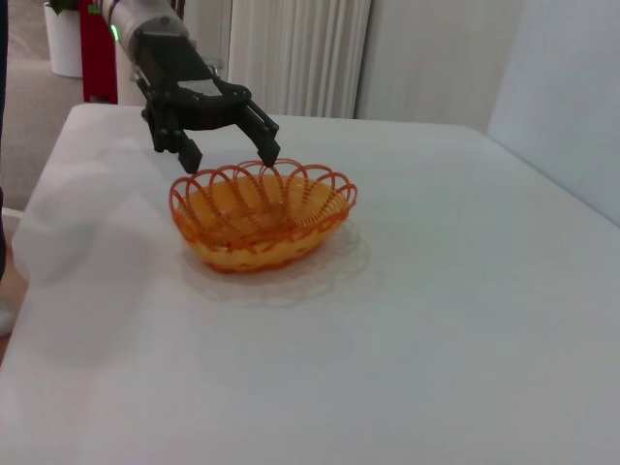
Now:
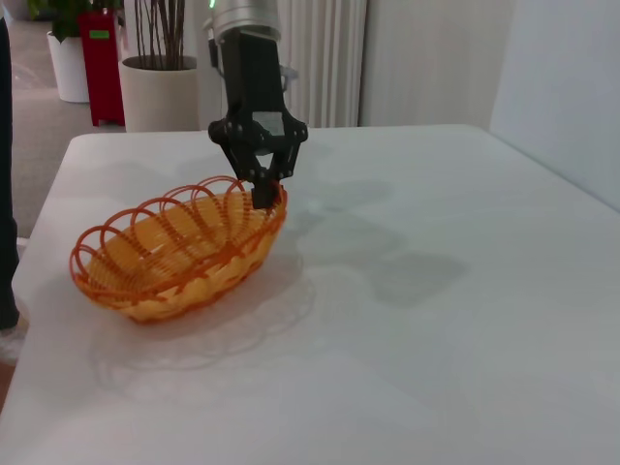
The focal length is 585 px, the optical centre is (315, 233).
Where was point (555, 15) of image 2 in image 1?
[562, 21]
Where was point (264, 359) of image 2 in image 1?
[263, 334]
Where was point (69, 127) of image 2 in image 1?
[59, 101]
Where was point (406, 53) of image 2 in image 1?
[407, 51]
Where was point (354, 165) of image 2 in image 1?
[354, 154]
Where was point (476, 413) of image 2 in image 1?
[468, 398]
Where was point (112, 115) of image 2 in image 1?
[105, 92]
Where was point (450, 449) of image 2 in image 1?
[443, 430]
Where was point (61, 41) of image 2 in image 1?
[58, 13]
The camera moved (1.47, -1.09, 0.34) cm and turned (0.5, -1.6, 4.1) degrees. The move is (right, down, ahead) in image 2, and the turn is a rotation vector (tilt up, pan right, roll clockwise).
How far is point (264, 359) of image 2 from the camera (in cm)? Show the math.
Same point in image 1: (263, 334)
Lens distortion: small
With the camera's turn undone = (263, 334) rotated by (-0.5, 1.6, -4.1) degrees = (287, 342)
Disparity in x = 287 - 264 = 23 px
Pixels from centre = 287 - 315 = -28 px
Depth = (focal length * move right - pixels from centre * move ahead) / disparity = (585 * 1.47 - (-28) * 0.34) / 23 = (859.95 - (-9.52)) / 23 = 869.47 / 23 = 37.8 cm
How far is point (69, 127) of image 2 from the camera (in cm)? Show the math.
Same point in image 1: (59, 101)
Lens distortion: small
With the camera's turn undone = (59, 101) rotated by (-0.5, 1.6, -4.1) degrees = (70, 126)
Disparity in x = 70 - 69 = 1 px, too small to triangulate
Depth ~ 321.6 cm
